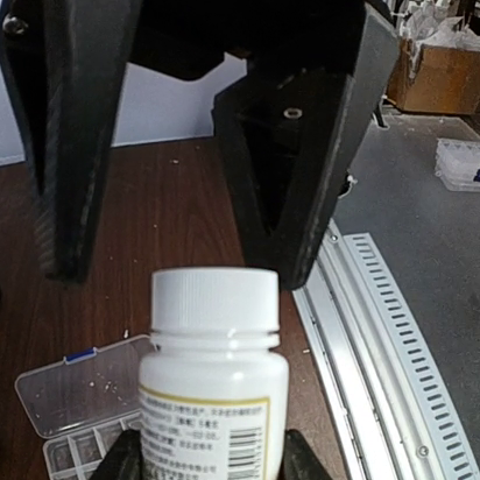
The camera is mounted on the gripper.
**Question:** Jaw opening for the cap at pixel (x=202, y=300)?
**Answer:** 0.5 inches

**Question:** Give me the longest visible dimension of the cap at pixel (x=202, y=300).
1. 3.0 inches
2. 1.0 inches
3. 1.8 inches
4. 5.2 inches
**Answer:** 2.

**Question:** Q: distance between the bottle at pixel (x=212, y=383) and the cap at pixel (x=202, y=300)?
1. 0.6 inches
2. 3.7 inches
3. 1.2 inches
4. 2.1 inches
**Answer:** 1.

